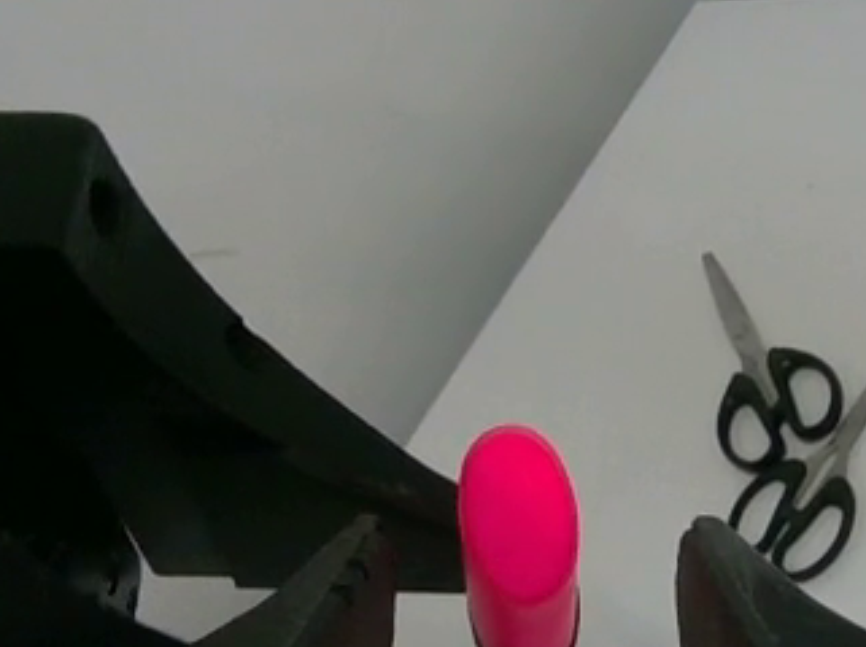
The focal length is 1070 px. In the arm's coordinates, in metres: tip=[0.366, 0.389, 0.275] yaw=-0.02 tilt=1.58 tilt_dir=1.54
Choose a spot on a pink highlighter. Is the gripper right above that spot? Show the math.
Pink highlighter: pixel (516, 491)
Going straight down, the gripper lands at: (536, 543)
Gap right in the image ≈ 0.005 m
Gap up in the image ≈ 0.001 m
Image right, in the arm's axes = (cos(yaw), sin(yaw)) = (cos(-0.02), sin(-0.02)) = (1.000, -0.020)
Image up, in the arm's axes = (-sin(yaw), cos(yaw)) = (0.020, 1.000)
Move = gap right · image right + gap up · image up = 0.005 · (1.000, -0.020) + 0.001 · (0.020, 1.000) = (0.005, 0.001) m
New position = tip + move = (0.366, 0.389) + (0.005, 0.001) = (0.371, 0.390) m
Length of the move = √(0.005² + 0.001²) = 0.005 m
Lined up (within 0.02 m)? 0.005 < 0.02, so yes
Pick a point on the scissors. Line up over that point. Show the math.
Scissors: pixel (797, 510)
Going straight down, the gripper lands at: (536, 543)
Gap right in the image ≈ -0.073 m (as if seen from straight overhead; perspective puts the point's pixel right of the landing spot)
Gap up in the image ≈ 0.190 m
Image right, in the arm's axes = (cos(yaw), sin(yaw)) = (cos(-0.02), sin(-0.02)) = (1.000, -0.020)
Image up, in the arm's axes = (-sin(yaw), cos(yaw)) = (0.020, 1.000)
Move = gap right · image right + gap up · image up = -0.073 · (1.000, -0.020) + 0.190 · (0.020, 1.000) = (-0.069, 0.191) m
New position = tip + move = (0.366, 0.389) + (-0.069, 0.191) = (0.297, 0.580) m
Length of the move = √((-0.069)² + 0.191²) = 0.203 m
Lined up before the move (within 0.02 m)? 0.203 ≥ 0.02, so no
